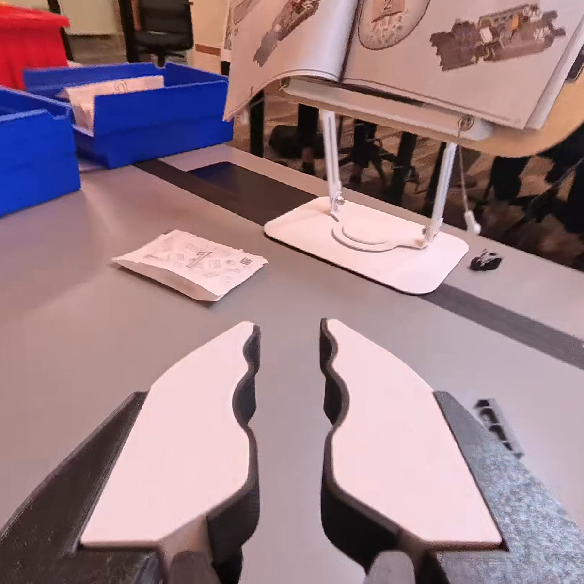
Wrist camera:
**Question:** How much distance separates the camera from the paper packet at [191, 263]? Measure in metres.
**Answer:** That's 0.427m.

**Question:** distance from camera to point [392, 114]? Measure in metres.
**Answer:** About 0.376m from the camera.

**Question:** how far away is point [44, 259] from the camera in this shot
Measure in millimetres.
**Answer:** Roughly 424mm.

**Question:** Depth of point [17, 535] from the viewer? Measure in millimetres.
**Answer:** I'd say 58mm.

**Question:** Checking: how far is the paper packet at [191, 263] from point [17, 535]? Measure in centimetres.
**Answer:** I get 38.0cm.

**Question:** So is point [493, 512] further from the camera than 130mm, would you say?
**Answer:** No.

